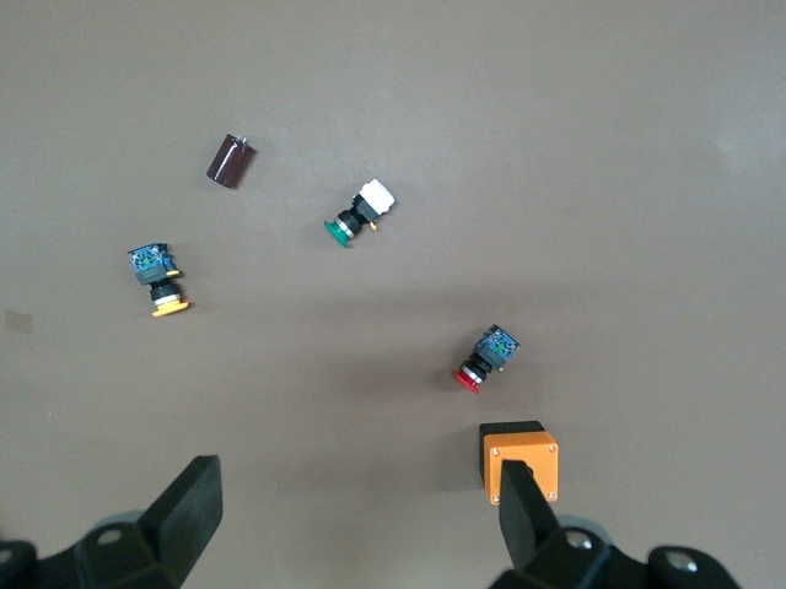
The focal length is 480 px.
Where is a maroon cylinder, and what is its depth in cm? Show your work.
Location: (233, 156)
Edge pixels: (218, 183), (244, 137)
Apparent size = sqrt((244 - 218)^2 + (183 - 137)^2) = 53 px
True size: about 5.7 cm
Distance = focal length * true size / apparent size = 480 * 5.7 / 53 = 51.6 cm
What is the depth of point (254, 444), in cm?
58.9
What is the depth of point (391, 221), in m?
0.545
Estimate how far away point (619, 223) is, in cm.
55.0
